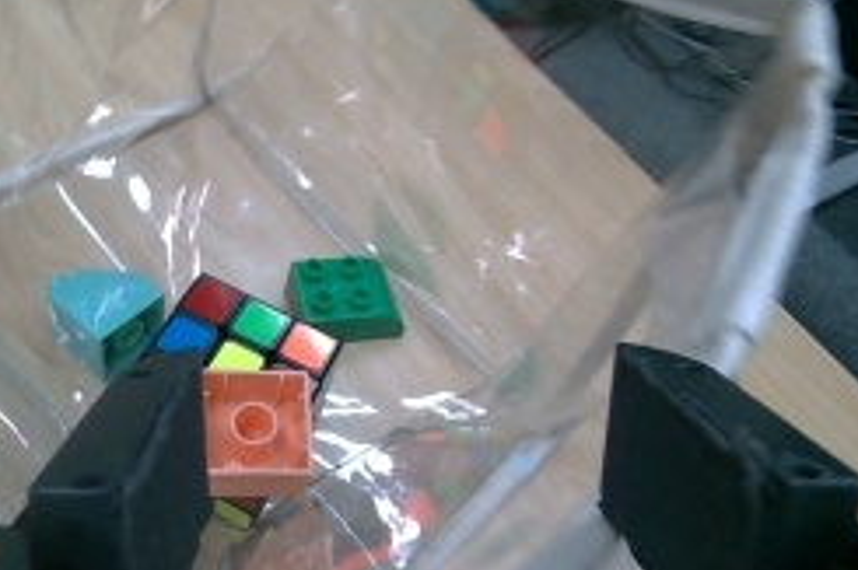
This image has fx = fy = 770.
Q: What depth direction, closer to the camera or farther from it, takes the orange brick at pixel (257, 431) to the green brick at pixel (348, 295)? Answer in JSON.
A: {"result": "farther"}
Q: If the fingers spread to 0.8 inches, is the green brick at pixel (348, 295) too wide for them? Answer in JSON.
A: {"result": true}
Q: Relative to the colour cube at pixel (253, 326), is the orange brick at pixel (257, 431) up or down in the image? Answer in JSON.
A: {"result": "down"}
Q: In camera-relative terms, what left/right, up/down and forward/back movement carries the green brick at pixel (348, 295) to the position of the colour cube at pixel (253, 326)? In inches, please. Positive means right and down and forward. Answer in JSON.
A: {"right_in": -1.2, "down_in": 0.6, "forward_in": -2.5}
